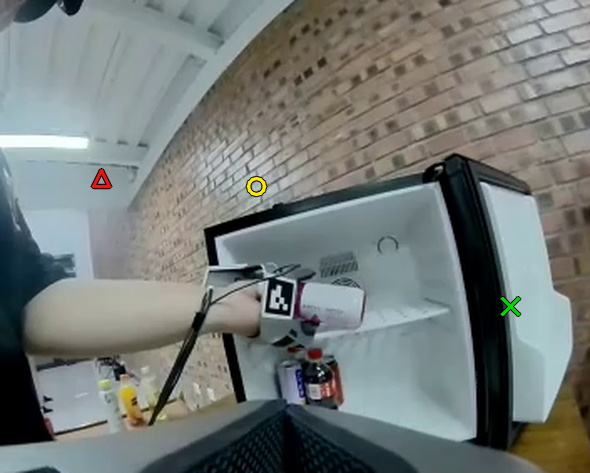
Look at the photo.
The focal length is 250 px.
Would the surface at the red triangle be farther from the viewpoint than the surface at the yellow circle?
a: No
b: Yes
b
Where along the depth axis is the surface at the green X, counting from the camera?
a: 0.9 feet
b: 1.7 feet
a
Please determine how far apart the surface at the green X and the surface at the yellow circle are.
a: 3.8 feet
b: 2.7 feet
a
